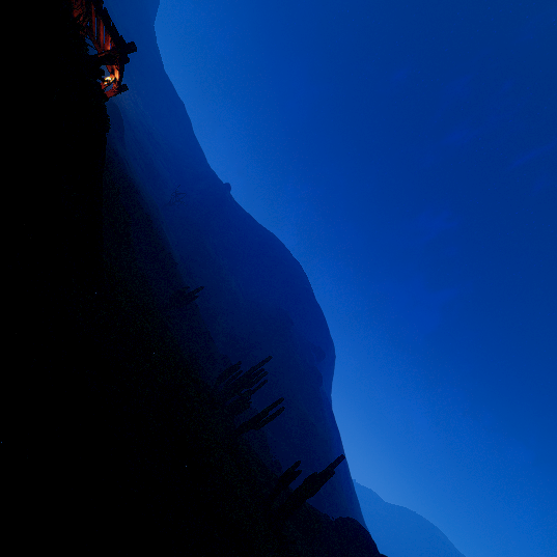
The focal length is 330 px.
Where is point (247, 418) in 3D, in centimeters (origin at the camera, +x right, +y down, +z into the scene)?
(-360, 1624, 3766)

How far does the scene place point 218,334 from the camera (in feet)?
183

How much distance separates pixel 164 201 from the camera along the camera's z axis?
237ft

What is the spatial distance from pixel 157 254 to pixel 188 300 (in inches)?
346

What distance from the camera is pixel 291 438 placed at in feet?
170

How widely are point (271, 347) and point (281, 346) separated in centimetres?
379

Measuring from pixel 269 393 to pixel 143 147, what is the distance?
6032 cm

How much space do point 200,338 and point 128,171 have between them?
2620cm

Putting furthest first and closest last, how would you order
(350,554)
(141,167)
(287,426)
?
(141,167), (287,426), (350,554)

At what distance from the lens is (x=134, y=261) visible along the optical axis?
74.9ft

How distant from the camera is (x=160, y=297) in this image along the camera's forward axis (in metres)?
32.6

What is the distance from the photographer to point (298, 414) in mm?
56188

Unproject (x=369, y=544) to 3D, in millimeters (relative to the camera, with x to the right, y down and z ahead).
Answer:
(6448, 18777, 22706)

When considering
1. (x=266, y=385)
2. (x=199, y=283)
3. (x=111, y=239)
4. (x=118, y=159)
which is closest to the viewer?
(x=111, y=239)

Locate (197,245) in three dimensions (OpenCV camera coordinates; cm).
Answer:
(-1675, -674, 6887)

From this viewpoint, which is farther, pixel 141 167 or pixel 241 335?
pixel 141 167

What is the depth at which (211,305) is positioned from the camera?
198 feet

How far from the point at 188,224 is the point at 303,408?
45.2m

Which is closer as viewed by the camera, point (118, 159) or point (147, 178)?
point (118, 159)

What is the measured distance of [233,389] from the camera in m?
26.1

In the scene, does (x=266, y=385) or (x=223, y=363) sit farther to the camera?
(x=266, y=385)

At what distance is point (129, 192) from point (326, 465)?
5153cm

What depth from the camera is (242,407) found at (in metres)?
23.3
